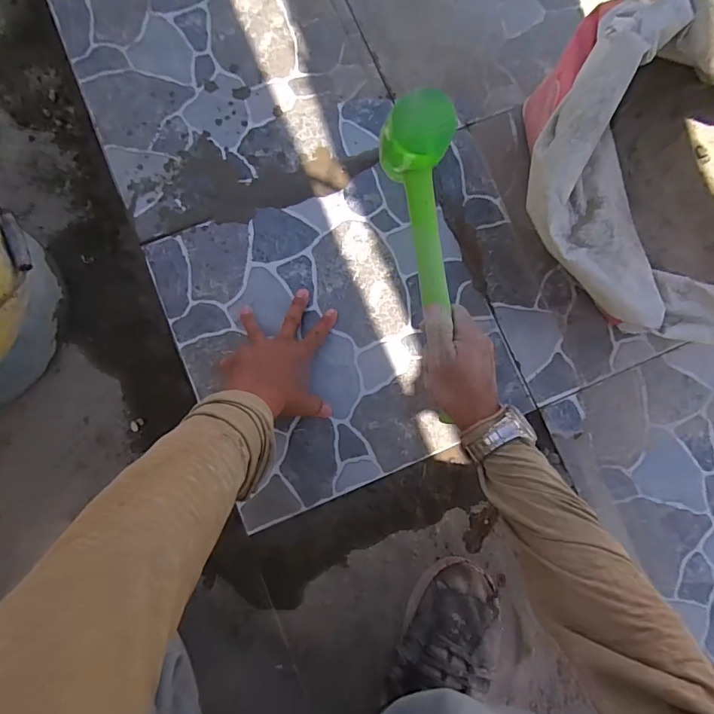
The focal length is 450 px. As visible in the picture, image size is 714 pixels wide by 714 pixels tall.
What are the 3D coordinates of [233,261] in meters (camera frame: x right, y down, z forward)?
(-0.167, -0.129, 0.608)

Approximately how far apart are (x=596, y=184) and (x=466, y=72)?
0.334 m

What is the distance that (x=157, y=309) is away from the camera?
600 mm

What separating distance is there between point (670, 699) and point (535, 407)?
1.141 ft

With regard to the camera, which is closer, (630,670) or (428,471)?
(630,670)

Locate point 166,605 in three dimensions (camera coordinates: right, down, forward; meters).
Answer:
(-0.095, 0.124, 0.224)

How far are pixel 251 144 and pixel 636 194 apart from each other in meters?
0.505

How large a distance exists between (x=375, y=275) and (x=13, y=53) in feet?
2.152

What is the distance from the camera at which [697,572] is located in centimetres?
57.5

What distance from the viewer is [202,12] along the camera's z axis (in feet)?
2.171

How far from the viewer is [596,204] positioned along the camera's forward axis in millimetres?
451

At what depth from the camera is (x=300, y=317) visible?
0.576 m

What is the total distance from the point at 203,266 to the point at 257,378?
0.782ft

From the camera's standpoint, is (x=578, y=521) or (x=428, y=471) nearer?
(x=578, y=521)

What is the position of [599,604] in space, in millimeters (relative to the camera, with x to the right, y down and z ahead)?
(181, 185, 336)

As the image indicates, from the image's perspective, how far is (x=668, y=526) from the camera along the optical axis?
583mm

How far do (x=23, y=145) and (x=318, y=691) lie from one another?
2.816 feet

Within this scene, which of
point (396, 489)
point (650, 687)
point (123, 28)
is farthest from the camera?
point (123, 28)

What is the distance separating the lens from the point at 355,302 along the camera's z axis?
60.6cm

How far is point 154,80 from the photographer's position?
643 millimetres

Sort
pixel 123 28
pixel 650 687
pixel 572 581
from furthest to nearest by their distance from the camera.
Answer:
pixel 123 28
pixel 572 581
pixel 650 687

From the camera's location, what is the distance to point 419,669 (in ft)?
1.589

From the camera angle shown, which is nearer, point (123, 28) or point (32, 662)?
point (32, 662)
